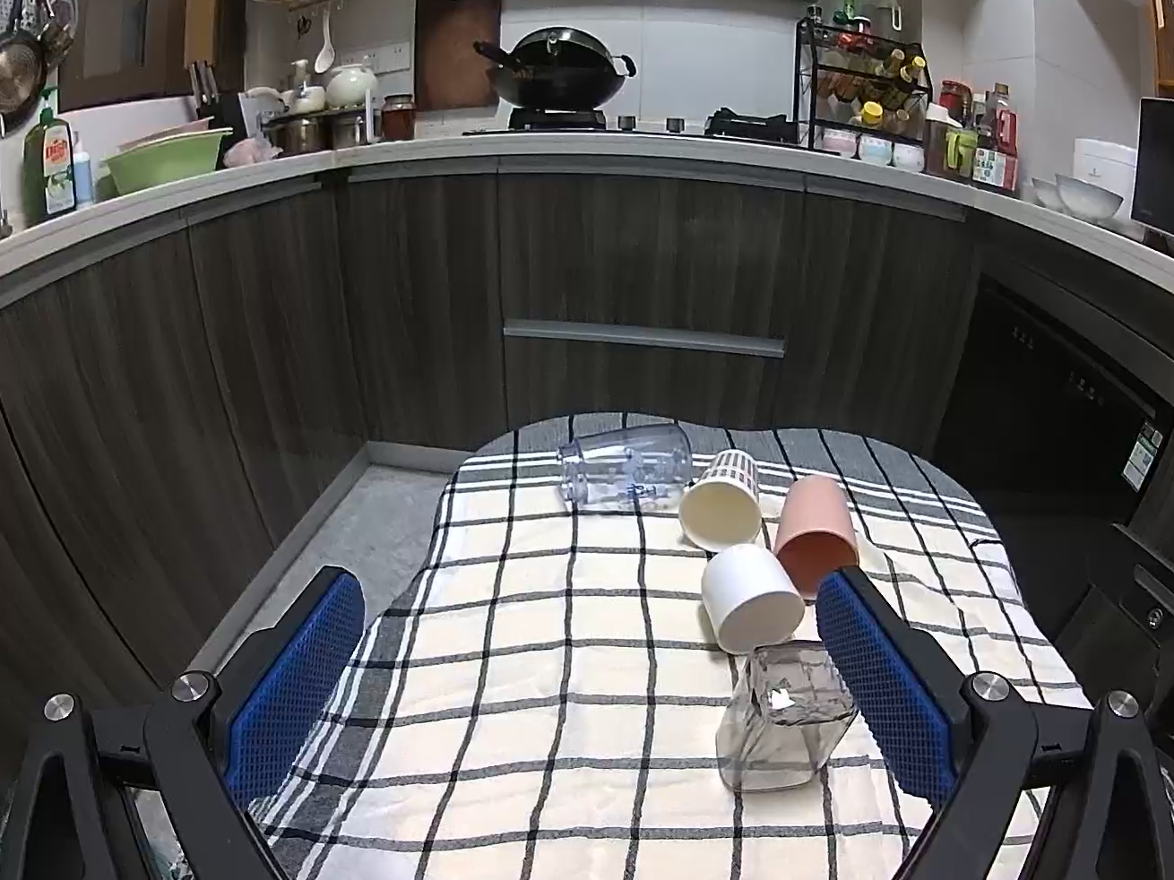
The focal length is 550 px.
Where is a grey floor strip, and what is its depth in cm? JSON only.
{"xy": [364, 524], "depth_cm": 122.1}
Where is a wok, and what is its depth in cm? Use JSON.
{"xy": [556, 72], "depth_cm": 103.9}
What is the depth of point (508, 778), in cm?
28.8
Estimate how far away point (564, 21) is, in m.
1.29
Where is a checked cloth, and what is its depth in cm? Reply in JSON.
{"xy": [561, 703], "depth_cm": 34.3}
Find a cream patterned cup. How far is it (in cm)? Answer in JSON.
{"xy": [722, 502], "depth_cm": 46.9}
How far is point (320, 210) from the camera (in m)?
1.02
